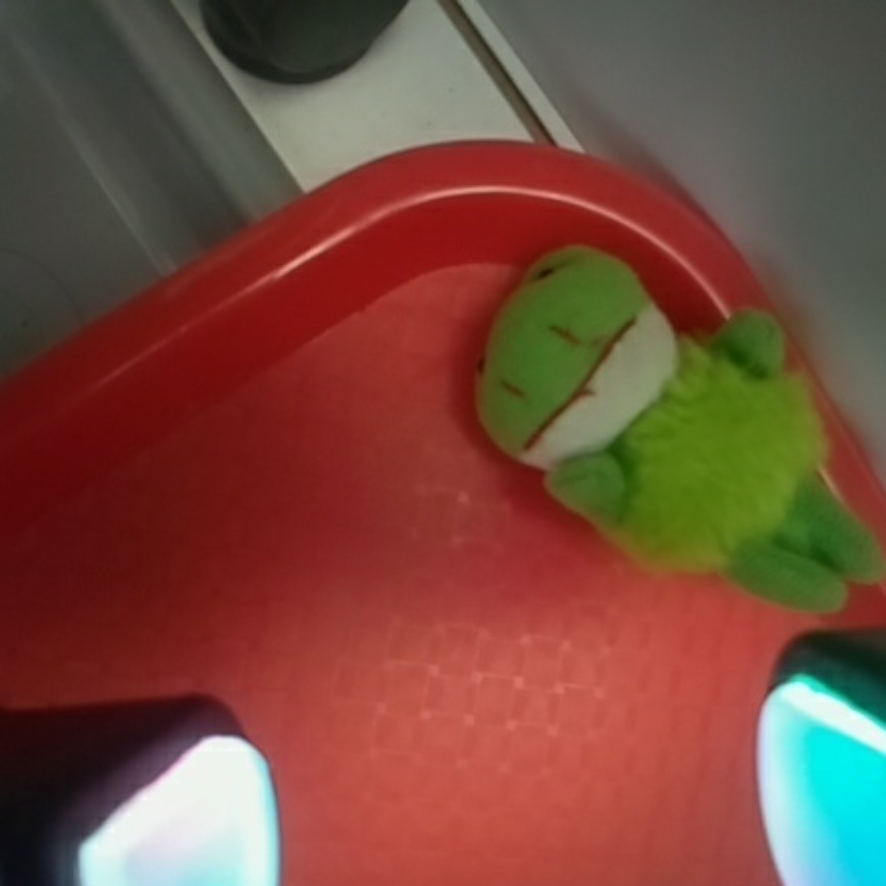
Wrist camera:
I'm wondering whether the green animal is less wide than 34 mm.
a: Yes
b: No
b
